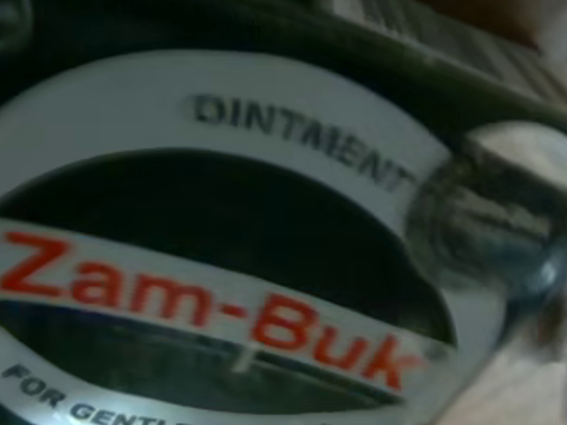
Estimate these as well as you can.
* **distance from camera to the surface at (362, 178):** 52 millimetres
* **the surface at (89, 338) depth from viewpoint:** 59 millimetres
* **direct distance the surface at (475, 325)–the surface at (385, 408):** 15 millimetres
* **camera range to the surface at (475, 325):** 61 millimetres
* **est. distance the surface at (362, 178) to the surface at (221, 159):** 13 millimetres
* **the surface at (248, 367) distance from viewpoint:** 62 millimetres
